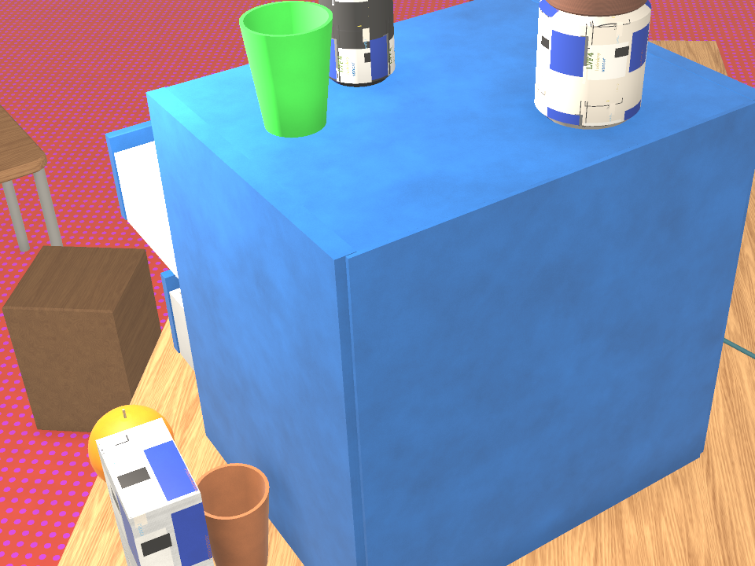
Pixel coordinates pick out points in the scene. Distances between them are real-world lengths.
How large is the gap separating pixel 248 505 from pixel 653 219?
17.17 inches

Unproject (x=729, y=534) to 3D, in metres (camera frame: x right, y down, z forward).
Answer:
(0.320, 0.230, 0.998)

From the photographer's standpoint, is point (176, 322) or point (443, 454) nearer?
point (443, 454)

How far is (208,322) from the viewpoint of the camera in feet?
3.227

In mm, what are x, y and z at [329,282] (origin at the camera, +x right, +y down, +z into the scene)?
(-31, 0, 714)

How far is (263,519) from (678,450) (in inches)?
15.89

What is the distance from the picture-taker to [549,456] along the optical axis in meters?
0.932

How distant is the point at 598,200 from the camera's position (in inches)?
31.70

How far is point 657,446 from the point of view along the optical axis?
1.024 meters

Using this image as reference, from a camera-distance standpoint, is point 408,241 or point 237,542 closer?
point 408,241

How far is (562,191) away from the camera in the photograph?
0.779 metres

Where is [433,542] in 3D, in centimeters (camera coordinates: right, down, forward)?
(4.6, 21.3, 89.9)

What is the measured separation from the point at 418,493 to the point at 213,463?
0.313 metres

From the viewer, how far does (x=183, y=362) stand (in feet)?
4.046

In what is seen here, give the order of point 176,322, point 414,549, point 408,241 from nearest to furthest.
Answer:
point 408,241 → point 414,549 → point 176,322

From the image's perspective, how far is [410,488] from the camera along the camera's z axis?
84.8 centimetres

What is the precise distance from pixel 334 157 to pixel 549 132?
0.164 m

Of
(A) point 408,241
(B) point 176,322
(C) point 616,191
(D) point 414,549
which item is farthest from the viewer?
(B) point 176,322

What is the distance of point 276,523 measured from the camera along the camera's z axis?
1020mm

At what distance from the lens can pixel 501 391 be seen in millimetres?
851

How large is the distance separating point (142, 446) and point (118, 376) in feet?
5.003

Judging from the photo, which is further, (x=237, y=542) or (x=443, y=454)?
(x=237, y=542)

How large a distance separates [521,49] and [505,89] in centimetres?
8.2
